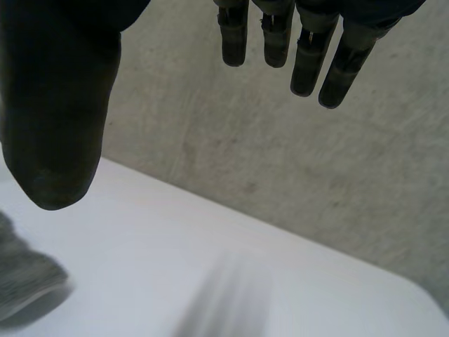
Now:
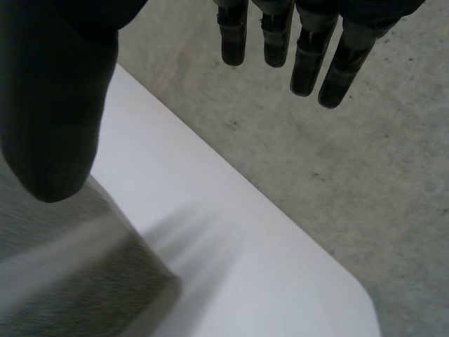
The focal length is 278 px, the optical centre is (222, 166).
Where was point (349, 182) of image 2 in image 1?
[365, 200]
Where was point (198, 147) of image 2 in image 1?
[230, 217]
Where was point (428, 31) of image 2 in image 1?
[377, 68]
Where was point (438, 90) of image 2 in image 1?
[404, 108]
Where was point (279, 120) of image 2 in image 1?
[289, 170]
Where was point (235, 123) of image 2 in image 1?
[252, 185]
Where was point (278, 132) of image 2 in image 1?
[292, 180]
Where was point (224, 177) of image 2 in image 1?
[264, 235]
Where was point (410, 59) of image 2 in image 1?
[374, 92]
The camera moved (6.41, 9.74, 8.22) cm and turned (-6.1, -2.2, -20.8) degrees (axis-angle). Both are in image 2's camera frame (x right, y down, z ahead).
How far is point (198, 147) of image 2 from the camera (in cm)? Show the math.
In image 1: (230, 217)
Lens distortion: small
Corrected for the turn = (230, 217) rotated by (6.1, 2.2, 20.8) degrees = (227, 189)
Parallax in y = 189 - 147 = 42 px
Pixels from centre = 189 - 166 = 23 px
Depth = (focal length * move down - pixels from centre * move ahead) / parallax = (278 * 9.74 - 23 * 8.22) / 42 = (2707.72 - 189.06) / 42 = 2518.66 / 42 = 60.0 cm
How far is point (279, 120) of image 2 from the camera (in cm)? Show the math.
In image 1: (289, 170)
Lens distortion: small
Corrected for the turn = (289, 170) rotated by (6.1, 2.2, 20.8) degrees = (300, 167)
Parallax in y = 167 - 120 = 47 px
Pixels from centre = 167 - 166 = 1 px
Depth = (focal length * move down - pixels from centre * move ahead) / parallax = (278 * 9.74 - 1 * 8.22) / 47 = (2707.72 - 8.22) / 47 = 2699.5 / 47 = 57.4 cm
